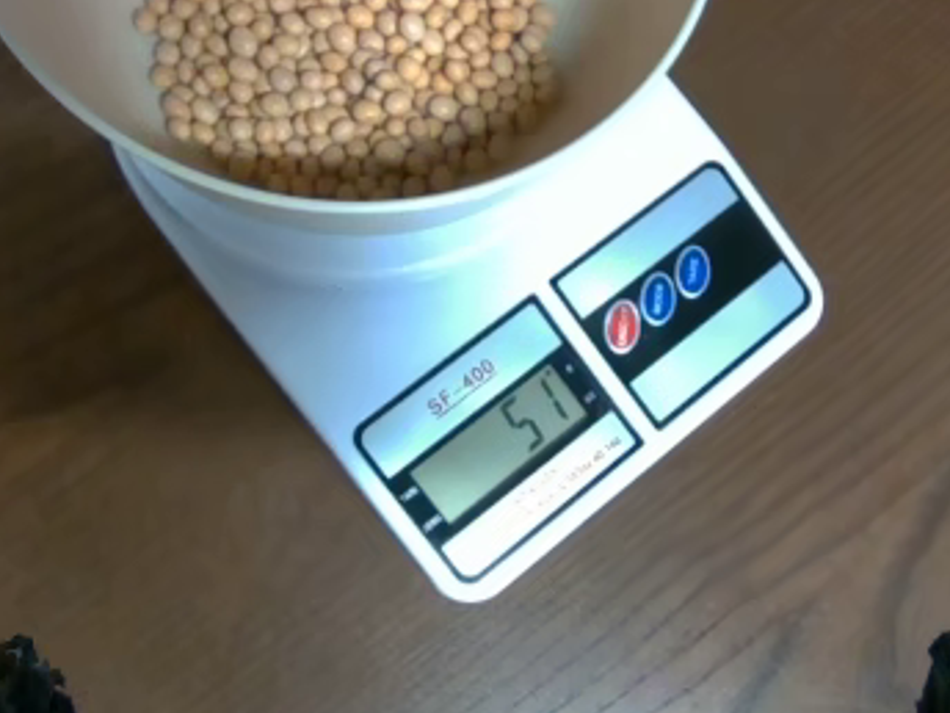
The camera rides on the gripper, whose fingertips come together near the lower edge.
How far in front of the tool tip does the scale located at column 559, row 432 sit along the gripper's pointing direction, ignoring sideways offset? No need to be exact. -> Measured along the approach axis, the fingertips are short of the scale located at column 559, row 432 by 16 centimeters.
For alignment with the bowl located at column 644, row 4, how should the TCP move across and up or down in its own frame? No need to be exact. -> To center the bowl located at column 644, row 4 on the tool axis, the gripper moves 4 centimeters to the right and 6 centimeters up.
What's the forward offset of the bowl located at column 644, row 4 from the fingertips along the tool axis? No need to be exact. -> Only counting the approach direction, the bowl located at column 644, row 4 is forward of the fingertip plane by 17 centimeters.
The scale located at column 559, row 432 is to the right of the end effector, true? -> yes
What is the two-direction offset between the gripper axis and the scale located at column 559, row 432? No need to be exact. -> To center the scale located at column 559, row 432 on the tool axis, the gripper moves 2 centimeters to the right and 5 centimeters down.
